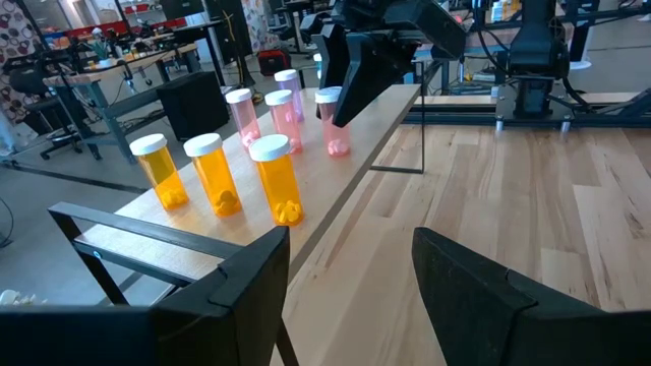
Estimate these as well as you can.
> Which one is farther, camera-wise: the shelf @ (381, 128) or point (50, 240)?
point (50, 240)
> From where the camera stands, is point (474, 22) or point (202, 221) closer?
point (202, 221)
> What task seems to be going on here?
Robot arms handling or sorting pill bottles.
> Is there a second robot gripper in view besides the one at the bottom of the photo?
Yes, there is.
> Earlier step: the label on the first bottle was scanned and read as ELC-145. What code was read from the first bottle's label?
The code read from the first bottle's label was ELC-145.
> Please tell me the depth of point (596, 175) as seen from the camera.
466mm
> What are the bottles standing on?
The bottles are standing on a raised, light wood-coloured board with a black metal frame.
> From where the camera sits, does point (103, 160) lie nearer than point (612, 203)? (yes/no)
no
